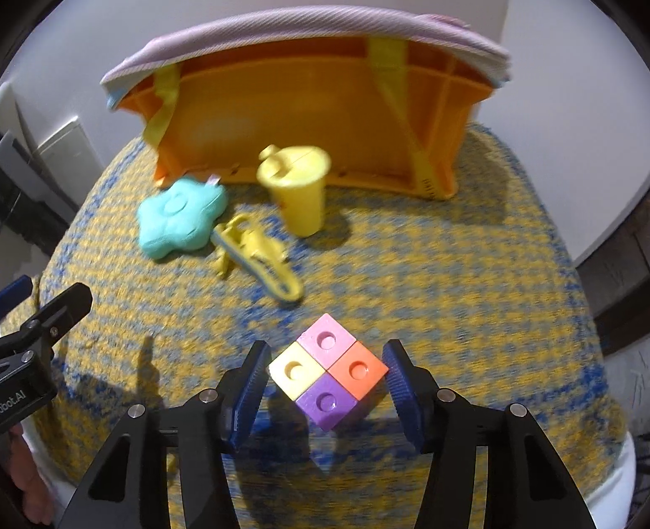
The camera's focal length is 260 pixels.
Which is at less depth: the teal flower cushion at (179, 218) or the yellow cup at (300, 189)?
The yellow cup.
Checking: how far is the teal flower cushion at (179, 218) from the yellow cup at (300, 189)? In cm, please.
9.9 centimetres.
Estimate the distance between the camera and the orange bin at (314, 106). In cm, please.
15.0 centimetres.
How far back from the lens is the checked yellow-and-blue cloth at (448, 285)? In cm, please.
16.5 centimetres.
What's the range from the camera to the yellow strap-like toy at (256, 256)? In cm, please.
16.3 centimetres.
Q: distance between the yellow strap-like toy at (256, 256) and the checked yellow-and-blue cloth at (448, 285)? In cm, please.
13.2 centimetres.
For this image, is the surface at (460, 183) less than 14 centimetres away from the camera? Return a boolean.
False
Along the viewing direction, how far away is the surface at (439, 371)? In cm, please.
13.5 centimetres.
